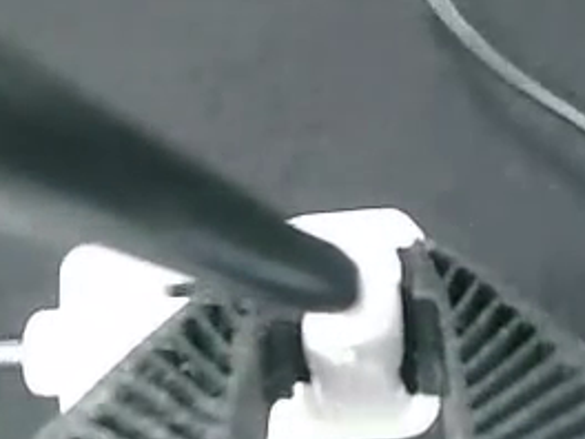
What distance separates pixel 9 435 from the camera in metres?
0.206

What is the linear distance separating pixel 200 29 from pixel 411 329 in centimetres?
13.6

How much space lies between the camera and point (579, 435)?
9.6cm

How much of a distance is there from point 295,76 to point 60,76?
5.6 cm

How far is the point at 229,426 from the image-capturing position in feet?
0.332

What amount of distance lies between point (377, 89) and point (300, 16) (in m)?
0.029

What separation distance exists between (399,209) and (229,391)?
0.111 metres

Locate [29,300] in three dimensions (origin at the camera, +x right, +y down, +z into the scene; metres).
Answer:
(-0.053, 0.016, 0.220)

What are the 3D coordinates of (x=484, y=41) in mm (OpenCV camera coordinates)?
(44, -41, 226)

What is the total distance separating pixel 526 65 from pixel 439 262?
0.345ft

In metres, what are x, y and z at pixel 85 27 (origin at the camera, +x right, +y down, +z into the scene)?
(-0.049, -0.046, 0.249)

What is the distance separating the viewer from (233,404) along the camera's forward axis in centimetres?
10.3

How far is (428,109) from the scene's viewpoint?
0.723 ft

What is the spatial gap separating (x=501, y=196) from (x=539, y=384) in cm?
10.8

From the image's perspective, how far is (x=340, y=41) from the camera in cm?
23.4

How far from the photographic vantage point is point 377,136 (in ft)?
0.722

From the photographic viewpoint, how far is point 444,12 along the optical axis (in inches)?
9.00

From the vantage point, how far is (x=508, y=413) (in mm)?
101
